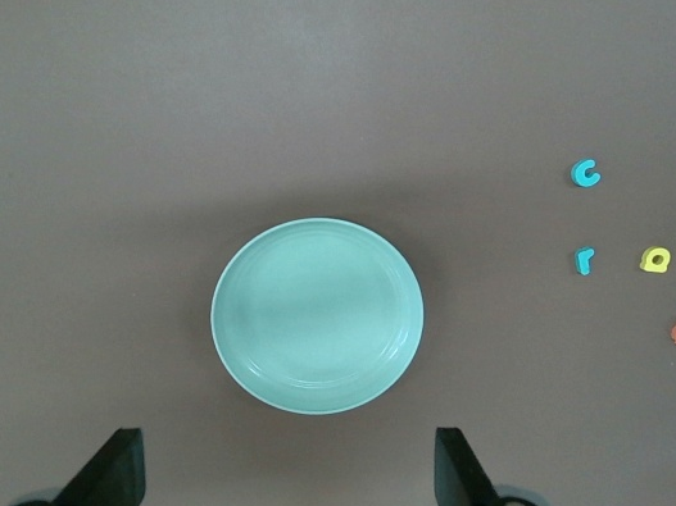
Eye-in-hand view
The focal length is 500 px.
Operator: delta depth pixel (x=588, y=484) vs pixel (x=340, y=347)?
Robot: 8 cm.
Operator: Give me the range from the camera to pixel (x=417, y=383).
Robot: 51 cm.
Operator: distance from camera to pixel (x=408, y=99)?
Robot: 44 cm.
